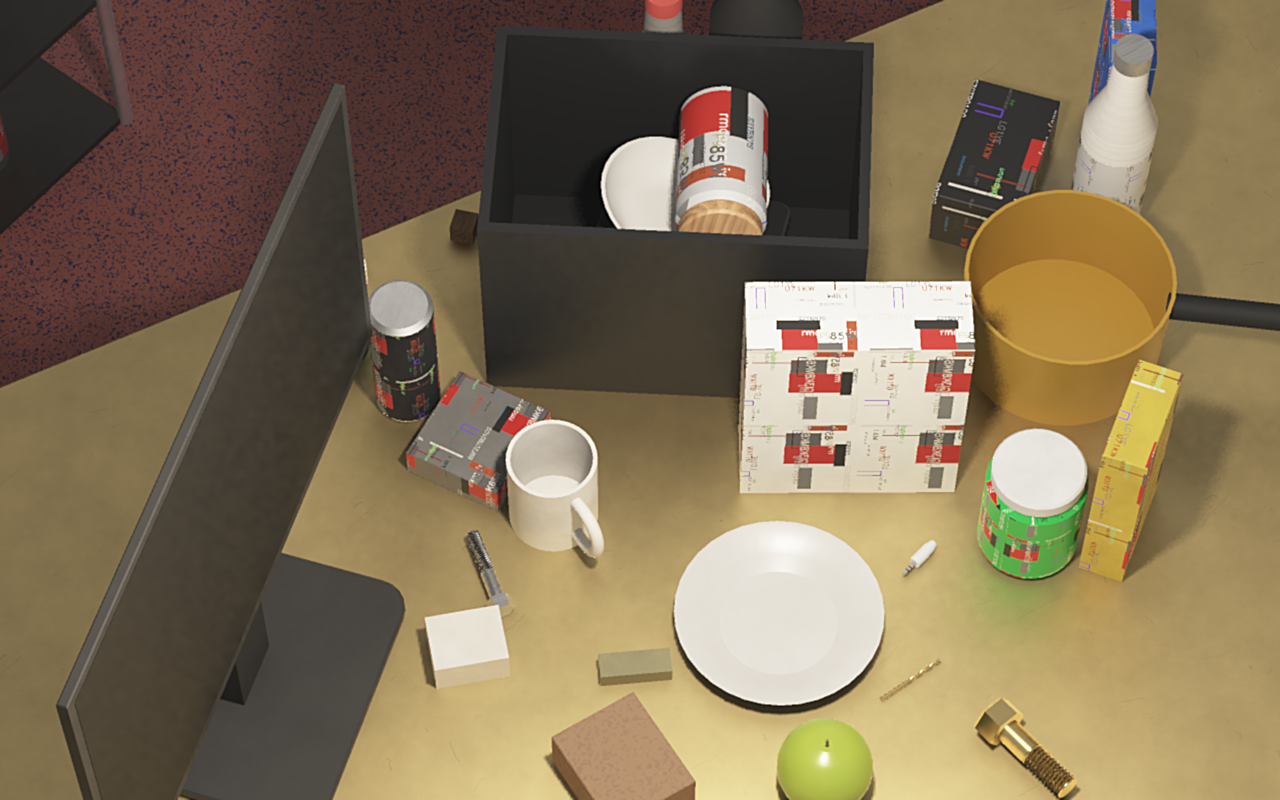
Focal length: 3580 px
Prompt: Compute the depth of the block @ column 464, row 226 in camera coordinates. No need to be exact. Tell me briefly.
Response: Roughly 10 ft from the viewpoint.

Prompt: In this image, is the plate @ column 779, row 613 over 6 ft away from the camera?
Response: yes

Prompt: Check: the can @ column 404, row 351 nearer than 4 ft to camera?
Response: no

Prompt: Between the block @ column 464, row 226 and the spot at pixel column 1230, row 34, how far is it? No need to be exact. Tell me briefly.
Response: Looks like 2 ft.

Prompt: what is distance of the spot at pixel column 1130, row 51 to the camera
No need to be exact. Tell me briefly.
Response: It's roughly 9 ft from the lens.

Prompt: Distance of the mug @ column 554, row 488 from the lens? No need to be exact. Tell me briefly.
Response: 9 ft or so.

